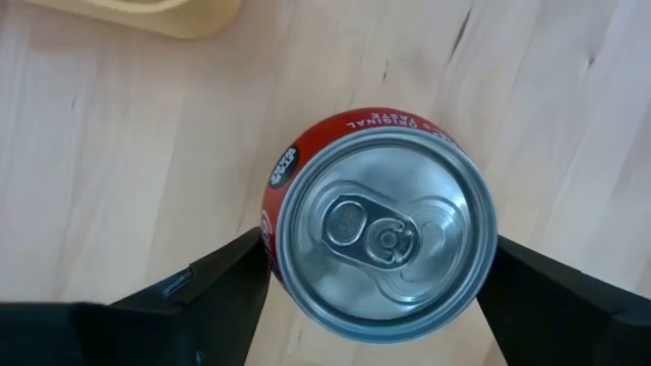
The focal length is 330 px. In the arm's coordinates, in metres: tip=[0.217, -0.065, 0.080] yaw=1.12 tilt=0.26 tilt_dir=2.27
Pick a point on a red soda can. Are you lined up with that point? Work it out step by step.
Red soda can: at (381, 239)
Spot straight below the gripper: (358, 243)
Gap right in the picture: about 0.002 m
Gap up in the picture: about 0.008 m
Picture right, in the arm's axes = (cos(yaw), sin(yaw)) = (cos(1.12), sin(1.12)) = (0.436, 0.900)
Picture up, in the arm's axes = (-sin(yaw), cos(yaw)) = (-0.900, 0.436)
Move = gap right * picture right + gap up * picture up = 0.002 * (0.436, 0.900) + 0.008 * (-0.900, 0.436) = (-0.006, 0.005) m
Target = tip + move = (0.217, -0.065) + (-0.006, 0.005) = (0.211, -0.060) m
Distance to move = sqrt((-0.006)^2 + 0.005^2) = 0.008 m
Lined up (within 0.02 m)? 0.008 < 0.02, so yes
